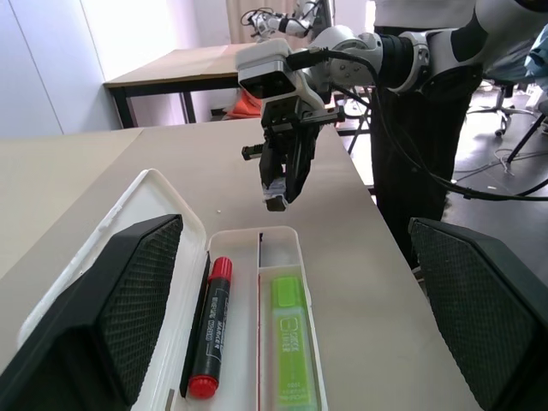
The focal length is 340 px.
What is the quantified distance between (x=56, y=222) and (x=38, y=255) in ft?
0.234

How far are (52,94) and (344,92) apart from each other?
93.0 centimetres

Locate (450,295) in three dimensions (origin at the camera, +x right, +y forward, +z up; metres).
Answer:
(0.043, 0.080, -0.021)

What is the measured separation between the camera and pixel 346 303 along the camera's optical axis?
0.877 ft

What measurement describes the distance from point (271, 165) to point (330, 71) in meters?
0.133

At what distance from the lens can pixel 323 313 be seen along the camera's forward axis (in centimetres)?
26.0

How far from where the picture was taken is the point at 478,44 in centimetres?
35.0

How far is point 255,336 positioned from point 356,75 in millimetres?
292

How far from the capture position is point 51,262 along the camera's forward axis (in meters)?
0.354

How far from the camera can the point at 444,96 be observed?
41.5 centimetres

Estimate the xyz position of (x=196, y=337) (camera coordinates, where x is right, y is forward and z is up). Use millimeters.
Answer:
(-53, 238, -92)

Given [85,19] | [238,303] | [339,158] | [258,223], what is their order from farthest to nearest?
[85,19] → [339,158] → [258,223] → [238,303]

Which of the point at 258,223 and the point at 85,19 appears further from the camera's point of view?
the point at 85,19

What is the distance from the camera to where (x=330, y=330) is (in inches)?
9.66

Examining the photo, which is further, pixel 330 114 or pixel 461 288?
pixel 330 114

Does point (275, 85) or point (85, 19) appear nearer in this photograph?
point (275, 85)

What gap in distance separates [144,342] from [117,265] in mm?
19

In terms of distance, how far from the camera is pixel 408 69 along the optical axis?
0.390 meters

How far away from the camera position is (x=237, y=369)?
0.223 m

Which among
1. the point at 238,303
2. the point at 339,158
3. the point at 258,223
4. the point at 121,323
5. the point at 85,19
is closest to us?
the point at 121,323

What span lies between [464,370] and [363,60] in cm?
32.5

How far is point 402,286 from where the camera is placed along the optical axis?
0.913 ft

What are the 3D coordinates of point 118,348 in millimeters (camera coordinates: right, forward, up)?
(-28, 62, -26)
